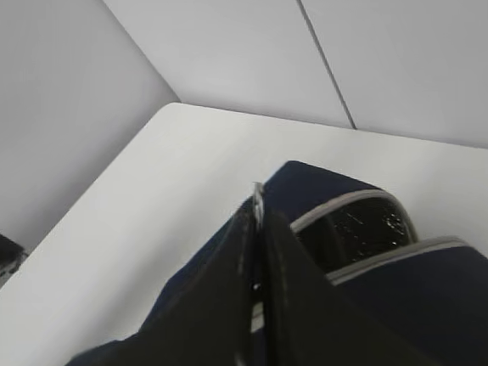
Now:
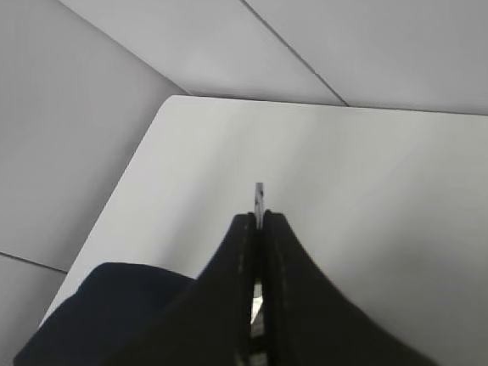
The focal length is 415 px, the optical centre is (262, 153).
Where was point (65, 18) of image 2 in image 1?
[96, 12]
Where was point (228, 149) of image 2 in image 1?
[236, 153]
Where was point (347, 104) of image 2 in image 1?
[355, 128]
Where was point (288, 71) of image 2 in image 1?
[315, 93]
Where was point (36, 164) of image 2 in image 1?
[29, 138]
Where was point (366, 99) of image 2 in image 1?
[375, 125]
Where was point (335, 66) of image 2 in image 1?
[363, 93]
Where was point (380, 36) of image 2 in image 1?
[415, 71]
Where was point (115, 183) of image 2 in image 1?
[97, 174]
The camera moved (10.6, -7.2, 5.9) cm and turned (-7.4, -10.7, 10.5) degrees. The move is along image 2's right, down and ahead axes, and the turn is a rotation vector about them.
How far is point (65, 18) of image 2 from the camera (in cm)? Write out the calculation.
Match in image 1: (96, 12)
Lens distortion: small
With the camera's turn undone = (96, 12) rotated by (7.4, 10.7, -10.5) degrees = (148, -14)
Parallax in x = 148 - 65 = 83 px
Pixels from centre = 148 - 262 = -114 px
Depth = (focal length * move right - pixels from centre * move ahead) / parallax = (415 * 10.6 - (-114) * 5.9) / 83 = (4399 - (-672.6)) / 83 = 5071.6 / 83 = 61.1 cm
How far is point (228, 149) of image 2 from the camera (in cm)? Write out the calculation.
Match in image 1: (236, 153)
Lens distortion: small
With the camera's turn undone = (236, 153) rotated by (7.4, 10.7, -10.5) degrees = (309, 97)
Parallax in x = 309 - 228 = 81 px
Pixels from centre = 309 - 262 = 47 px
Depth = (focal length * move right - pixels from centre * move ahead) / parallax = (415 * 10.6 - 47 * 5.9) / 81 = (4399 - 277.3) / 81 = 4121.7 / 81 = 50.9 cm
